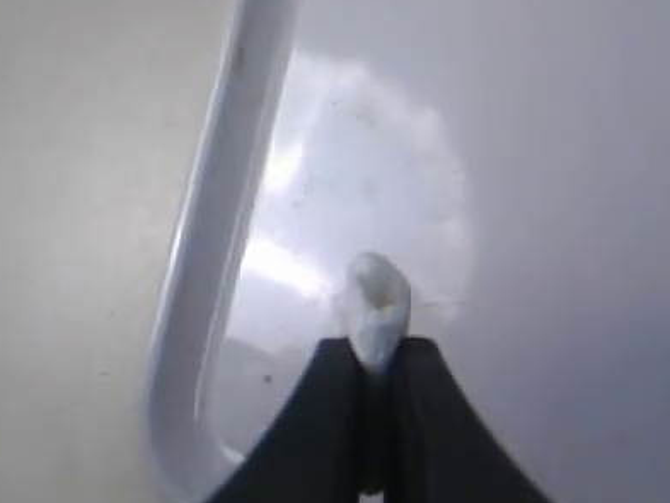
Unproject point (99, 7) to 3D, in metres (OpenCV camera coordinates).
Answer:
(-0.081, -0.084, 0.290)

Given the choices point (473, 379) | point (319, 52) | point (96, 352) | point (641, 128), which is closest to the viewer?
point (641, 128)

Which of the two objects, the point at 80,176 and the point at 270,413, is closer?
the point at 270,413

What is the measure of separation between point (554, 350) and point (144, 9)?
17.6 centimetres

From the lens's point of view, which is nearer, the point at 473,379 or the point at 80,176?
the point at 473,379

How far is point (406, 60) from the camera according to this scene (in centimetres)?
21.4

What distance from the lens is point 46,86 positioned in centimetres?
30.2

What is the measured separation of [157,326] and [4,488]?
0.10m

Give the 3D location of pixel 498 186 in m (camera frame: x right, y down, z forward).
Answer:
(0.039, -0.015, 0.197)

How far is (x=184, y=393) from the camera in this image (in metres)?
0.25

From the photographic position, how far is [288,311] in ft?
0.76

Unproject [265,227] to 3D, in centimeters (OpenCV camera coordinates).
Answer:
(-2.0, -0.7, 23.8)

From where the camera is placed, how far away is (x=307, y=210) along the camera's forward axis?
0.23 metres

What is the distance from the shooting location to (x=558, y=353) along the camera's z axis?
0.19 metres

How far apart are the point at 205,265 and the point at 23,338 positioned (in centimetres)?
9.0

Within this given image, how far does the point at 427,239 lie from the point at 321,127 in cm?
4.6

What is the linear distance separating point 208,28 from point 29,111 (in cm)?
8.7

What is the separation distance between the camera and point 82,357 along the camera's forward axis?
0.28m

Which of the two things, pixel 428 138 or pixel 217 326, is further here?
pixel 217 326

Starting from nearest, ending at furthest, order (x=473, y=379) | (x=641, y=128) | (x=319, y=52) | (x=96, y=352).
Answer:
(x=641, y=128) < (x=473, y=379) < (x=319, y=52) < (x=96, y=352)

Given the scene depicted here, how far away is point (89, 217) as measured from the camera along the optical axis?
28.3 cm

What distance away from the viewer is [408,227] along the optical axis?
0.21 metres

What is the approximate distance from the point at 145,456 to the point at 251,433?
0.04m
